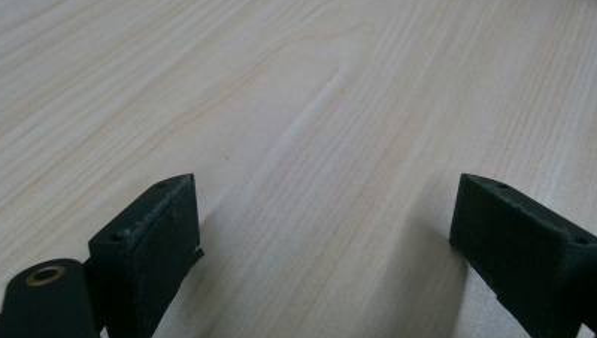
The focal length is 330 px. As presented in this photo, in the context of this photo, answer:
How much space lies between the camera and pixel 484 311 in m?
0.092

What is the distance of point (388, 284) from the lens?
0.096 m

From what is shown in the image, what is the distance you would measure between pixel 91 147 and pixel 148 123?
0.072 feet

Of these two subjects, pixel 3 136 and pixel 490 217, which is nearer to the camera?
pixel 490 217

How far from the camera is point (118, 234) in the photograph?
60 millimetres

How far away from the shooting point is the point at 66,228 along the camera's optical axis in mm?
105

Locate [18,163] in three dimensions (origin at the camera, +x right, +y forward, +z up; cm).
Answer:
(-10.2, 11.6, 0.2)

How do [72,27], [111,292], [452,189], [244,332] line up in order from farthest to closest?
[72,27] > [452,189] > [244,332] > [111,292]

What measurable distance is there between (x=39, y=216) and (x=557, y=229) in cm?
14.3

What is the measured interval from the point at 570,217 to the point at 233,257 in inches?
4.34

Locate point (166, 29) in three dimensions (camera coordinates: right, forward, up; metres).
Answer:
(-0.061, 0.150, 0.065)

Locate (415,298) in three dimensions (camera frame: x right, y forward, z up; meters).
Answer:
(0.034, 0.094, -0.038)

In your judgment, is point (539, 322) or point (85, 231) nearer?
point (539, 322)

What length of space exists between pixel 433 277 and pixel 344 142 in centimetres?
5.4

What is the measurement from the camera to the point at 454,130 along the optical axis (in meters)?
0.123

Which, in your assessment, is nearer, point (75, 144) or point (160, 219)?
point (160, 219)

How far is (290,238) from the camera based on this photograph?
0.103m

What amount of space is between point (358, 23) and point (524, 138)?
0.281 feet

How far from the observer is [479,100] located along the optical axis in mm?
129

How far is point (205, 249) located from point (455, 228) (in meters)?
0.077

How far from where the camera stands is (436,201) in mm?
109

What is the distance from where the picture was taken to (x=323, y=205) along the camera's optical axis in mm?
108

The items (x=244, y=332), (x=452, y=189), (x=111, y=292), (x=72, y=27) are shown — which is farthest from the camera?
(x=72, y=27)
